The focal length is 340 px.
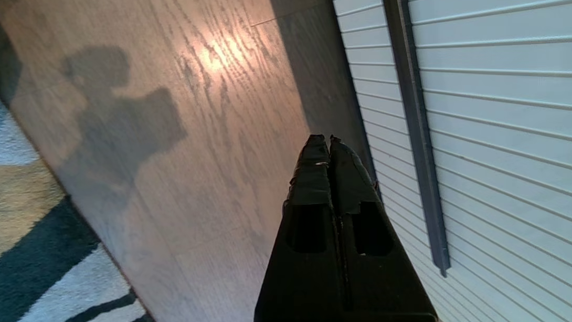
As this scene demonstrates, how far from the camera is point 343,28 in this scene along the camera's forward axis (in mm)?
438

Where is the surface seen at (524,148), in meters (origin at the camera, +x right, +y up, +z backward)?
(0.181, 0.009, -0.250)

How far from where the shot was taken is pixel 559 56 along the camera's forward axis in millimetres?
202

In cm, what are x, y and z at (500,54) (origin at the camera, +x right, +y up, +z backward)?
(15.4, 7.6, -23.7)

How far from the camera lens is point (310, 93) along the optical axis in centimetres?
58.6

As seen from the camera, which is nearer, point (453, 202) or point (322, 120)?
point (453, 202)

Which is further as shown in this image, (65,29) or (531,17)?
(65,29)

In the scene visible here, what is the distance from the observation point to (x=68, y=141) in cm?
49.5

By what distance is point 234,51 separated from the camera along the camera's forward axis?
0.530 metres

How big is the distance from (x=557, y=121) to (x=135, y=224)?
55.7 cm

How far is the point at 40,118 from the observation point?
478 millimetres

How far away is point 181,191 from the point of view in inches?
22.22

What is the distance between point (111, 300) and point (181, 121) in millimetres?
330

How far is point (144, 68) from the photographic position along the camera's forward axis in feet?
1.639

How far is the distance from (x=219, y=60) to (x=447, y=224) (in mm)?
395

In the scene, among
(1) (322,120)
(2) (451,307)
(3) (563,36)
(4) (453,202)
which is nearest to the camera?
(3) (563,36)

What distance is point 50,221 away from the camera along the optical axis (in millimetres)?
512

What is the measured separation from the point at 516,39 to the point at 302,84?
379 millimetres

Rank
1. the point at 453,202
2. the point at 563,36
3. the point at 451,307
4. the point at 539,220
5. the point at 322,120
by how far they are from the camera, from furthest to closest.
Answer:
1. the point at 322,120
2. the point at 451,307
3. the point at 453,202
4. the point at 539,220
5. the point at 563,36

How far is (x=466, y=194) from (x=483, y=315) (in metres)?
0.169

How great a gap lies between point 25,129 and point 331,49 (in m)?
0.471

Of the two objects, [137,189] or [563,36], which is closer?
[563,36]

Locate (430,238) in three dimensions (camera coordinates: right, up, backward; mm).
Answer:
(178, -95, -409)
